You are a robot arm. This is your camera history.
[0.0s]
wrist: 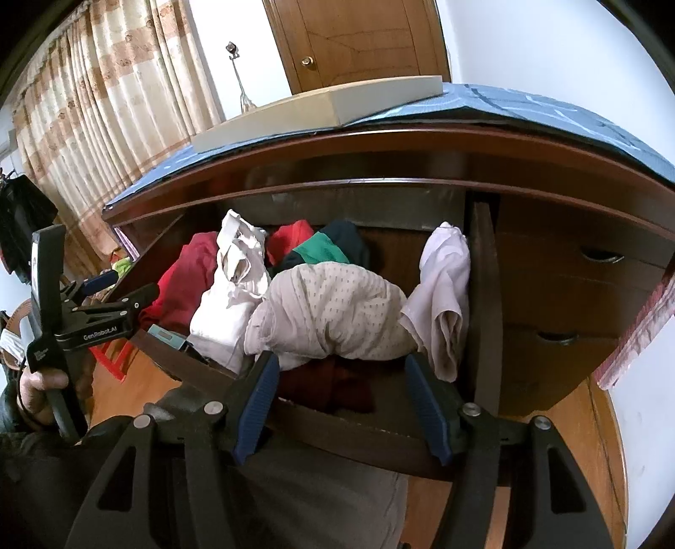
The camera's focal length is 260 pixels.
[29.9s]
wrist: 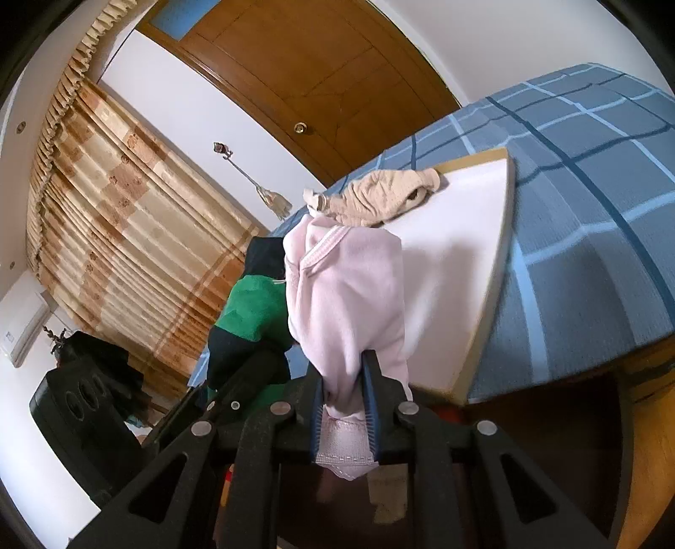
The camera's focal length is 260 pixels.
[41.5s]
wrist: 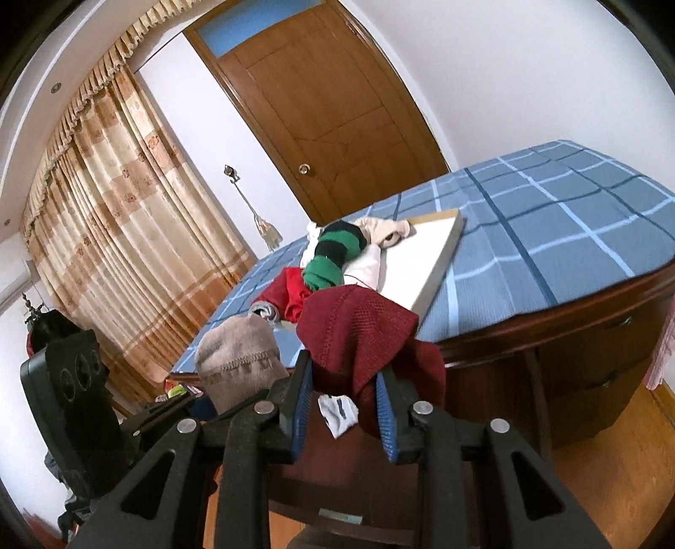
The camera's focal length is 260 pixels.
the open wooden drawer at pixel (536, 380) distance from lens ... 8in
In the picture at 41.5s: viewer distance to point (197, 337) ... 26in
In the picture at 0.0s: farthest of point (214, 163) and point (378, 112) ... point (214, 163)
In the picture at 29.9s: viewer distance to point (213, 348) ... 6in
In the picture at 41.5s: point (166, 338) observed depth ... 66in
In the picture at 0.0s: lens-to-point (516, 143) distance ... 6in
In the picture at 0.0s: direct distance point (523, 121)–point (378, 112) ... 5in
